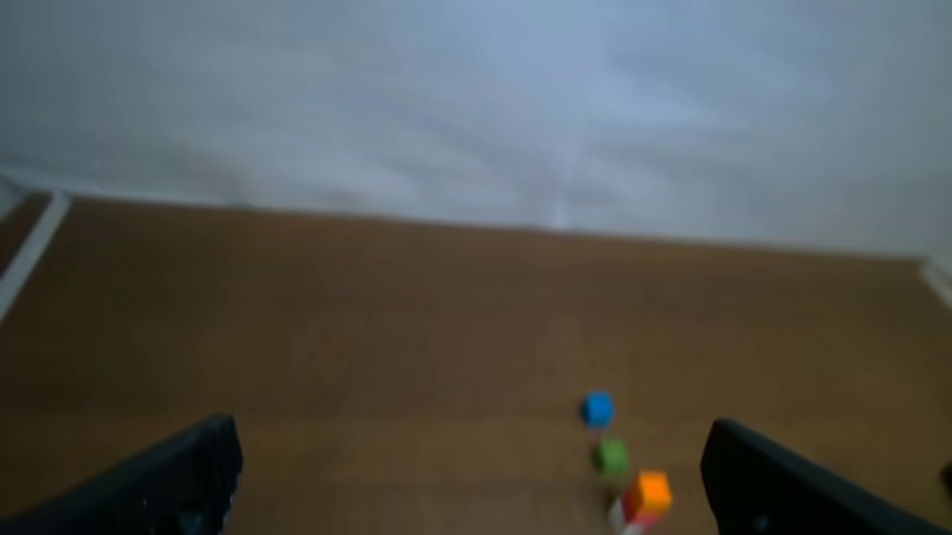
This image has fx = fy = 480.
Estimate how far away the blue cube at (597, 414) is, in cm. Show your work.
True size ≈ 4.7 cm
Endpoints: (597, 391), (597, 430)
Size in pixels = 430 − 391 = 39 px
Distance = focal length × true size ÷ size in pixels = 480 × 4.7 ÷ 39 = 57.8 cm
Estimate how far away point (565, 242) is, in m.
0.853
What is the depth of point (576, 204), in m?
0.839
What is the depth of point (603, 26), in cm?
64.4
